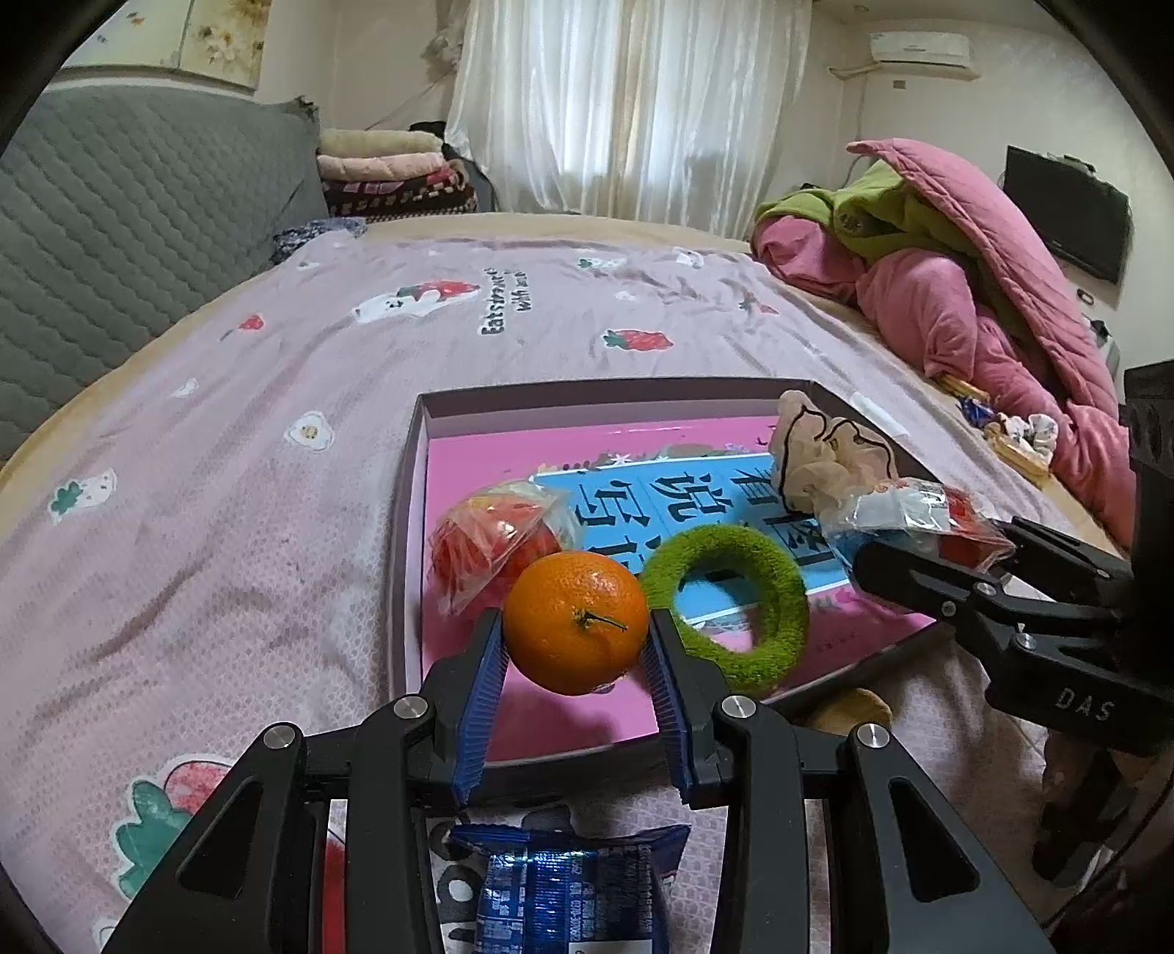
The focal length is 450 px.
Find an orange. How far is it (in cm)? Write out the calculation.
Location: (577, 610)
Edge pixels: (548, 689), (599, 554)
Size in pixels = √((599 − 548)² + (689 − 554)²) = 144 px
Real size ≈ 3.6 cm
Distance from the camera = focal length × real size / size in pixels = 450 × 3.6 / 144 = 11.2 cm
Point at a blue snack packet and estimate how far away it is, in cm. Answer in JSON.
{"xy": [556, 892], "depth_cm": 8.3}
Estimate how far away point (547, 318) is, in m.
0.455
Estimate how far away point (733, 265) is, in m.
0.773
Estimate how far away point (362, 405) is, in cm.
29.1
